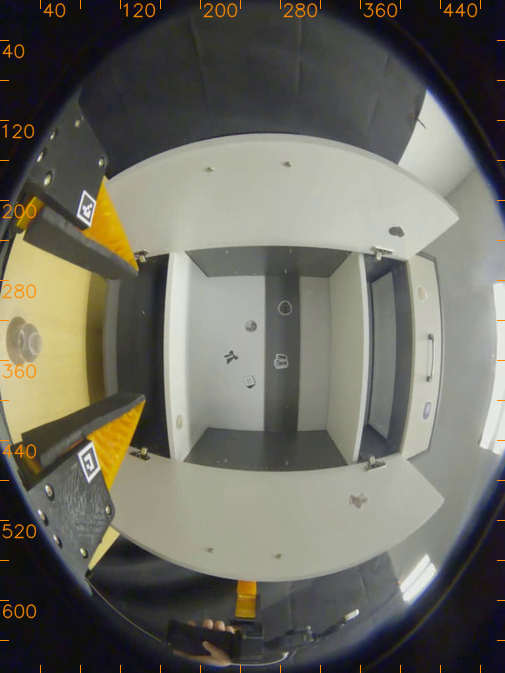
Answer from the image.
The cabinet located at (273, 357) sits 27.8 inches from the camera.
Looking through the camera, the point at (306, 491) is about 13.3 inches away.
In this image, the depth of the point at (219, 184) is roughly 9.5 inches.
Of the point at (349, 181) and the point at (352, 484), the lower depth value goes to the point at (349, 181).
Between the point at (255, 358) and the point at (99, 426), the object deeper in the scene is the point at (255, 358).
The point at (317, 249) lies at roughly 18.8 inches from the camera.
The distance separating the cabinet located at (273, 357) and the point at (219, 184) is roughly 21.6 inches.
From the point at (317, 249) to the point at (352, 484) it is 20.6 inches.
